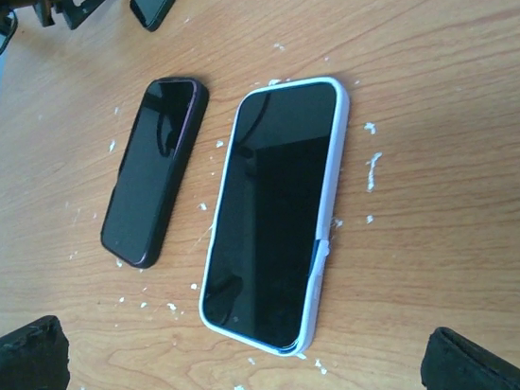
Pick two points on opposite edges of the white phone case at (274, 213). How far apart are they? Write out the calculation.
Real span: about 15.1 cm
Endpoints: (251, 345), (298, 81)
Span in the image = sqrt((298 - 251)^2 + (345 - 81)^2) = 268 px
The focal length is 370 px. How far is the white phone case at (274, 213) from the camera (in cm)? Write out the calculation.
Depth = focal length * real span / span in the image = 370 * 15.1 / 268 = 20.8 cm
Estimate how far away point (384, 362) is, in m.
0.167
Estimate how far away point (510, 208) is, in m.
0.148
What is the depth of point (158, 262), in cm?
28.4
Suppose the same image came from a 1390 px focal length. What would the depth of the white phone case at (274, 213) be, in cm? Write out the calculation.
Depth = focal length * real span / span in the image = 1390 * 15.1 / 268 = 78.3 cm
